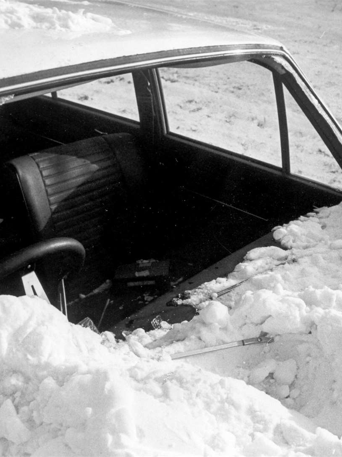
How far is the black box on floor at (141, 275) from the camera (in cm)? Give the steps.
Edges: (114, 274), (169, 271)
Real span ≈ 27.1 cm
Span in the image = √((169 − 114)² + (274 − 271)²) = 55 px
Focal length ≈ 600 px
Distance = focal length × real span / span in the image = 600 × 27.1 / 55 = 295.6 cm
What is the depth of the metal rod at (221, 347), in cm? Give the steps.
Edges: (170, 356), (274, 338)
Real span ≈ 31.3 cm
Span in the image = √((274 − 170)² + (356 − 338)²) = 106 px
Distance = focal length × real span / span in the image = 600 × 31.3 / 106 = 177.2 cm
